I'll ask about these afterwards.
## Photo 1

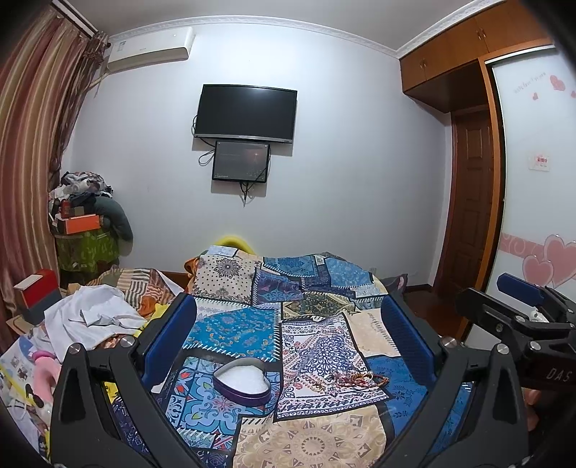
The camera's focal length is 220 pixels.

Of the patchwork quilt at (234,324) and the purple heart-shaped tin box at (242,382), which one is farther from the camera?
patchwork quilt
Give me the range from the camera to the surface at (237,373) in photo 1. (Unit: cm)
33.4
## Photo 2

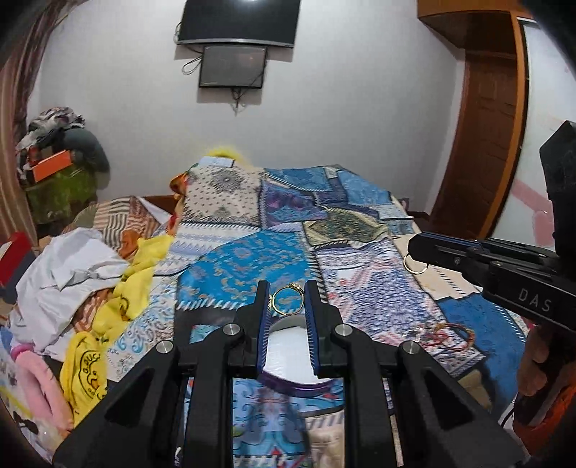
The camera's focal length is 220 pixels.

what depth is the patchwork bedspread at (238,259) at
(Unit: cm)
36.5
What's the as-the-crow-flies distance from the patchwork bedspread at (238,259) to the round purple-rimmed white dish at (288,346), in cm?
17.9
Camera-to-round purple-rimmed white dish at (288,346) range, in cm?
23.2
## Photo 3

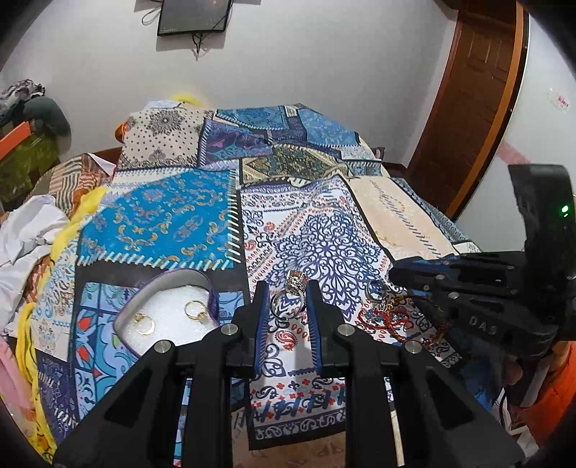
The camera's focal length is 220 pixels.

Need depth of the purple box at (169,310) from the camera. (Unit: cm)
16.5
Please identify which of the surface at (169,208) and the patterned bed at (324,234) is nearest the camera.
patterned bed at (324,234)
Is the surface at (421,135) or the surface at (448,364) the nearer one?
surface at (448,364)
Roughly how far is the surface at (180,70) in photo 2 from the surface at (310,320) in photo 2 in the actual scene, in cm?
156.5
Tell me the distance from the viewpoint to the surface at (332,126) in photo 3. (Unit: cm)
72.7
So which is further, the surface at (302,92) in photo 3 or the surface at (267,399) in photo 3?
surface at (302,92) in photo 3
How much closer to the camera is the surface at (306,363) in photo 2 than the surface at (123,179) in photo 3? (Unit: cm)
20.3
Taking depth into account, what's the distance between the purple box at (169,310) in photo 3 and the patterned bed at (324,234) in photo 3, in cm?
17.3
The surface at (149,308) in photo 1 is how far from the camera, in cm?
82.3
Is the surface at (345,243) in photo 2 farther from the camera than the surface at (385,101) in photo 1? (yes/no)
No
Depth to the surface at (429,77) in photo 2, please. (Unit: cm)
132.9
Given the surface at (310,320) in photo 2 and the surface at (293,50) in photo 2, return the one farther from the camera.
surface at (293,50) in photo 2
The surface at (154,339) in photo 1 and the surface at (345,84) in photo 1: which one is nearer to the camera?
surface at (154,339) in photo 1
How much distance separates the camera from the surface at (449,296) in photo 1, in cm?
176.6
